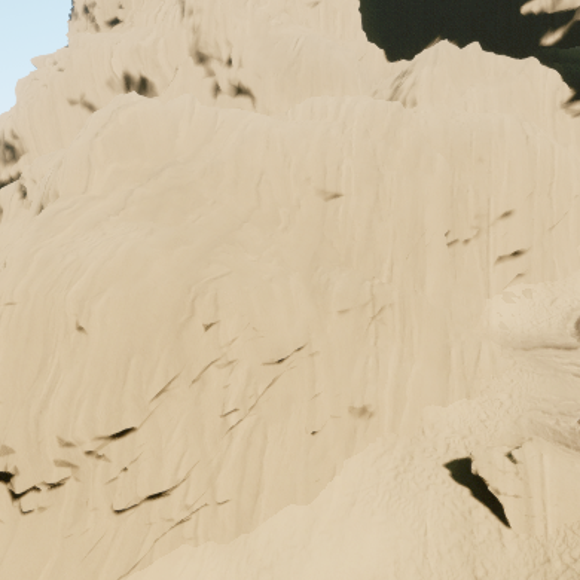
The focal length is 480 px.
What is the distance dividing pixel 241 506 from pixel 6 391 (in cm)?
930

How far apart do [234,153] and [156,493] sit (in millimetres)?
17191

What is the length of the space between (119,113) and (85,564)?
781 inches

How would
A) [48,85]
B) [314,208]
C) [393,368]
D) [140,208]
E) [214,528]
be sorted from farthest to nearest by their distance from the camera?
[48,85]
[314,208]
[393,368]
[140,208]
[214,528]

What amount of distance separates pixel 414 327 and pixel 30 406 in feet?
59.9

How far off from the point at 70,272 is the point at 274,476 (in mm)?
10905

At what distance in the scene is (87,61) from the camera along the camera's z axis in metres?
36.8

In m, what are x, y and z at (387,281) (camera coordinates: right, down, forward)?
(4.71, -0.43, 24.88)

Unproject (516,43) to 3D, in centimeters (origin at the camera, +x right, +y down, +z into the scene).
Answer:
(2000, -2225, 4589)

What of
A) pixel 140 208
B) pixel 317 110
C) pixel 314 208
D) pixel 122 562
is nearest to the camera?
pixel 122 562

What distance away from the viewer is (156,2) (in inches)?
1732

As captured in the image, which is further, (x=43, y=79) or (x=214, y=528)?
(x=43, y=79)

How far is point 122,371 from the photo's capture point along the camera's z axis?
14.6 meters

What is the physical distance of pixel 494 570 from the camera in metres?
16.9

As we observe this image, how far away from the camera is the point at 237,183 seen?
80.7 ft

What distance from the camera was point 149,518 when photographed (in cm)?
1583

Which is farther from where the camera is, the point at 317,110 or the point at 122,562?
the point at 317,110

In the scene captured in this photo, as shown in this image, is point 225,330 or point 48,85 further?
point 48,85

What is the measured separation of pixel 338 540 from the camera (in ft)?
57.5

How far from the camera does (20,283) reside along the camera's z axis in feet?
51.8

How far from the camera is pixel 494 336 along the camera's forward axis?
28.2m

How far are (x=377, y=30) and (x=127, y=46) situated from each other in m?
27.2

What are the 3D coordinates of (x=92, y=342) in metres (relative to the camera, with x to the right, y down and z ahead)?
(-6.56, 1.74, 14.99)
